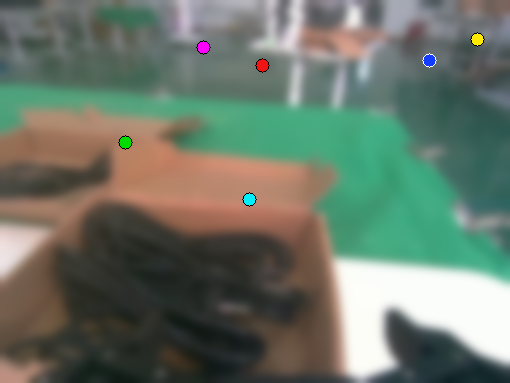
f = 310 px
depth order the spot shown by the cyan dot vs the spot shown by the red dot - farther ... the spot shown by the red dot
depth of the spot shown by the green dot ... 0.50 m
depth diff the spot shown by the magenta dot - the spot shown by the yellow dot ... 0.97 m
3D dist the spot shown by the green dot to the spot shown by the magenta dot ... 4.92 m
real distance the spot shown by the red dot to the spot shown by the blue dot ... 2.65 m
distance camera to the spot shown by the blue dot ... 4.75 m
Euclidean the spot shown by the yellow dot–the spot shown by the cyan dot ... 4.86 m
